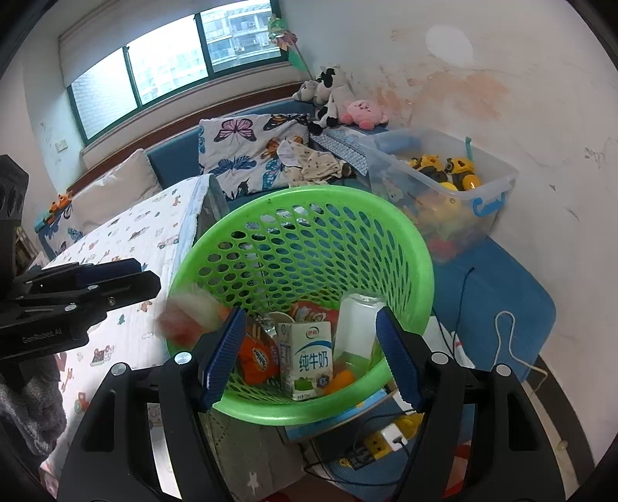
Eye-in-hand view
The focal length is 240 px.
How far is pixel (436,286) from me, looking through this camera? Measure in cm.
That's 54.2 cm.
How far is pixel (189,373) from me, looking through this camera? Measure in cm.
That's 6.8 cm.
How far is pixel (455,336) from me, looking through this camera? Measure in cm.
That's 43.3 cm.
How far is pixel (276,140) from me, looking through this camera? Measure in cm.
That's 110.1 cm.
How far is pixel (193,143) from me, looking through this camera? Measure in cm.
That's 108.1 cm.
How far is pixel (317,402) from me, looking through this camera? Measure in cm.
That's 13.0 cm.
